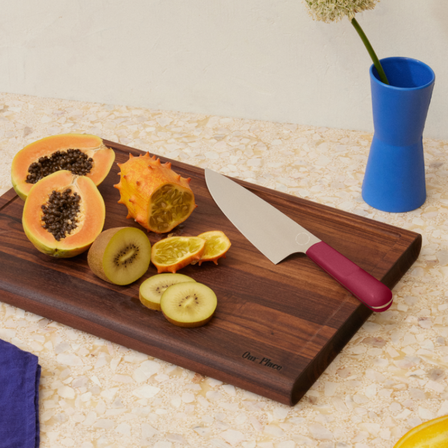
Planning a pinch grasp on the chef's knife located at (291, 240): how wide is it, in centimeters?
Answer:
5.1 centimeters
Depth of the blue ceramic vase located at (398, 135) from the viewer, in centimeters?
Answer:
99.5 centimeters
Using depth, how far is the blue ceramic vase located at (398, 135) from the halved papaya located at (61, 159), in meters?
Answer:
0.399 meters
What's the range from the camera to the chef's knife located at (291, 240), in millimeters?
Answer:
976 millimeters
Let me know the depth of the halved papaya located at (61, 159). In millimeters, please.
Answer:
1046 millimeters
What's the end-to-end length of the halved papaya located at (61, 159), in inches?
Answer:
4.8 inches
